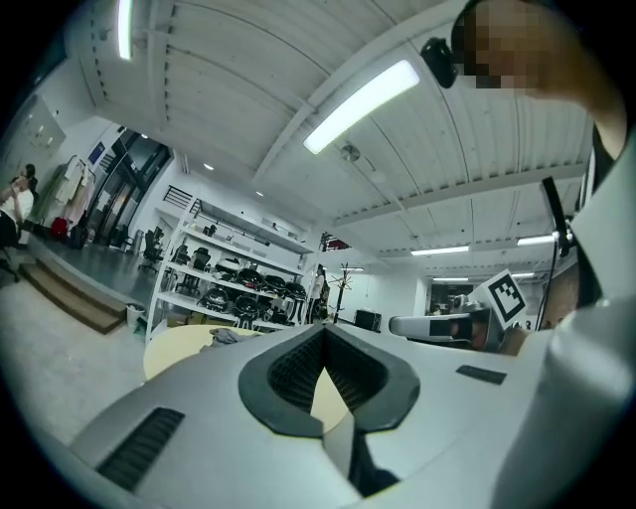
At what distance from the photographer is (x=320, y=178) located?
2.244 m

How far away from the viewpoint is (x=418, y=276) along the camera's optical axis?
4.411m

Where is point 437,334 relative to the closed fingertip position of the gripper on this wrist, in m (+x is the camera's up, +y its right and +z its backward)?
(-0.045, 0.133, -0.030)

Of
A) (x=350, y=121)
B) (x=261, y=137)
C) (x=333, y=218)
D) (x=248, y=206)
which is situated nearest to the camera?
(x=350, y=121)

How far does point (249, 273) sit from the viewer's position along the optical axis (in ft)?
6.222

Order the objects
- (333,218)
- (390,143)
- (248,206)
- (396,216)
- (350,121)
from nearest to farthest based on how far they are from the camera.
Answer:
(350,121)
(390,143)
(396,216)
(333,218)
(248,206)

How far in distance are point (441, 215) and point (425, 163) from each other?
116.7 cm

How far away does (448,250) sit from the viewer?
2.410 meters

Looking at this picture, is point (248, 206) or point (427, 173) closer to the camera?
point (427, 173)

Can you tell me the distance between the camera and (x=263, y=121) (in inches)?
55.39

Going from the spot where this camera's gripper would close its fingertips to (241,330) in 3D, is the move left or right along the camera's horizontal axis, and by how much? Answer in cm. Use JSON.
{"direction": "left", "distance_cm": 59.7}

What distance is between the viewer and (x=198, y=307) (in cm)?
135.0

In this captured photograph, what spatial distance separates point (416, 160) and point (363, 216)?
4.621 ft

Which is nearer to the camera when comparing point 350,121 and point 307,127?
point 350,121

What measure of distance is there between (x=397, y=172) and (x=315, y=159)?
1.146 meters

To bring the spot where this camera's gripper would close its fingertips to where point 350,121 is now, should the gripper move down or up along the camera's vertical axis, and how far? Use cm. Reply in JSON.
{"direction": "up", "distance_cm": 114.6}

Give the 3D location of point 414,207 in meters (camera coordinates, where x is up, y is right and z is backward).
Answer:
(0.701, 1.431, -2.010)

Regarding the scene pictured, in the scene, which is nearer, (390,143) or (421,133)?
(421,133)

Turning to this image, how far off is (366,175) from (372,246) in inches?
101.42

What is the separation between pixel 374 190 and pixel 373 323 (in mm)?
4172

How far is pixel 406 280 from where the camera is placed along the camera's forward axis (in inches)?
179.17

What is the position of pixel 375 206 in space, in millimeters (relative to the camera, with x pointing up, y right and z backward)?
(848, 980, -2546)

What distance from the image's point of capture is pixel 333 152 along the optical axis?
1.724 metres

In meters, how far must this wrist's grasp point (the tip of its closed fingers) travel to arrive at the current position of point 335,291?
6.628

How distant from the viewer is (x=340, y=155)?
5.727 feet

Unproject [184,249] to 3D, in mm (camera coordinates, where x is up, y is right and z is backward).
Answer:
(53, -1717, -1502)

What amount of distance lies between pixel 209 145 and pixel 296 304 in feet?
9.570
